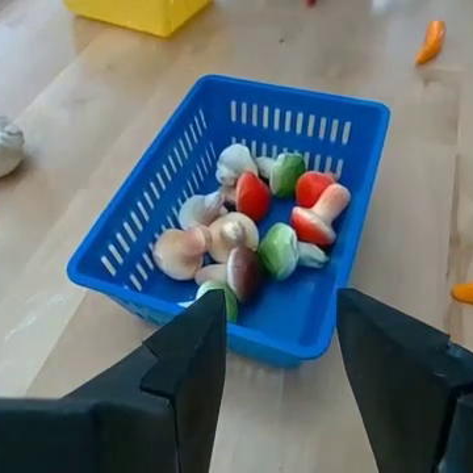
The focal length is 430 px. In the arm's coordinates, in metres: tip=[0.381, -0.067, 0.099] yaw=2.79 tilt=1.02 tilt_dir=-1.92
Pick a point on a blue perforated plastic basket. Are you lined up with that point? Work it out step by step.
Blue perforated plastic basket: at (160, 209)
Where the gripper would land, going straight down: (266, 428)
Offset right in the picture ≈ -0.055 m
Offset up in the picture ≈ 0.106 m
Picture right, in the arm's axes = (cos(yaw), sin(yaw)) = (cos(2.79), sin(2.79)) = (-0.939, 0.344)
Picture up, in the arm's axes = (-sin(yaw), cos(yaw)) = (-0.344, -0.939)
Move = offset right * picture right + offset up * picture up = -0.055 * (-0.939, 0.344) + 0.106 * (-0.344, -0.939) = (0.015, -0.118) m
New position = tip + move = (0.381, -0.067) + (0.015, -0.118) = (0.396, -0.185) m
Length of the move = sqrt(0.015^2 + (-0.118)^2) = 0.119 m
Lined up (within 0.02 m)? 0.119 >= 0.02, so no
